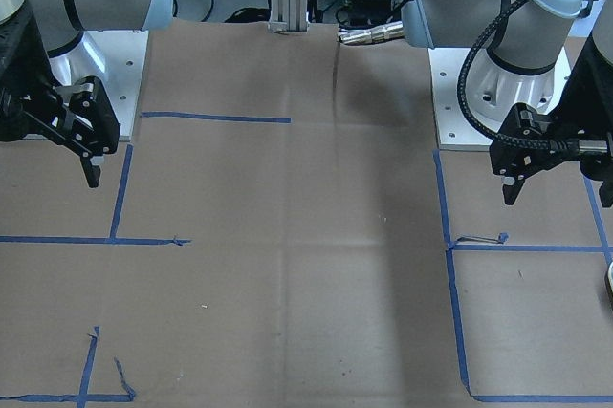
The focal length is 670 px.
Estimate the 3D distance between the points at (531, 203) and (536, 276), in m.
0.137
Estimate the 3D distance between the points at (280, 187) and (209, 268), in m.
0.178
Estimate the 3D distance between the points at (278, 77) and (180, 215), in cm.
32.7
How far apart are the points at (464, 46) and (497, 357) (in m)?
0.465
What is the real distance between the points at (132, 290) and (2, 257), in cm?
19.6
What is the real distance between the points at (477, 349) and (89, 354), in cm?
51.5
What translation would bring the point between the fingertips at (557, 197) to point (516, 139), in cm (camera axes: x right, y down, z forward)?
-6.0, -3.3, -8.4
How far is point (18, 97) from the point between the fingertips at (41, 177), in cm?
12.3
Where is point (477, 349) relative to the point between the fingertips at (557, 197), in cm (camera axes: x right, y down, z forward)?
-1.3, 16.3, 28.3
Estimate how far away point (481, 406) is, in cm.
86.1
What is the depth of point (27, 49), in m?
0.466
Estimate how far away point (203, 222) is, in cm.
98.7
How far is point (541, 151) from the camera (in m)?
0.557
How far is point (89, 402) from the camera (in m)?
0.837
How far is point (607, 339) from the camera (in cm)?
91.5
